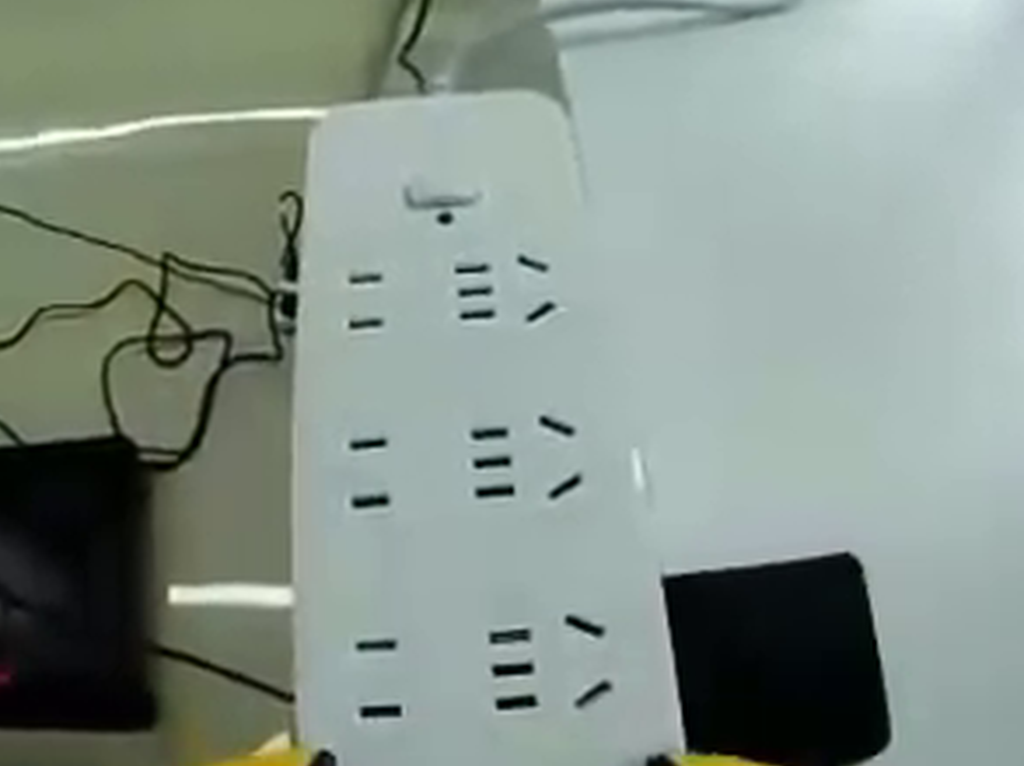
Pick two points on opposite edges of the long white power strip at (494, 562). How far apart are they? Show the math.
Real span: about 7.0 cm
Edge pixels: (293, 584), (651, 546)
Span in the image = sqrt((651 - 293)^2 + (584 - 546)^2) = 360 px
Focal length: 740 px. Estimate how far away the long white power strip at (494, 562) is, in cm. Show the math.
Depth = focal length * real span / span in the image = 740 * 7.0 / 360 = 14.4 cm
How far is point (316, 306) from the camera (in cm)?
16.5
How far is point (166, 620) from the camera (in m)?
0.843
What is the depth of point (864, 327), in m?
0.196
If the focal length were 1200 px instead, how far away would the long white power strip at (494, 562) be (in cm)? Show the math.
Depth = focal length * real span / span in the image = 1200 * 7.0 / 360 = 23.3 cm
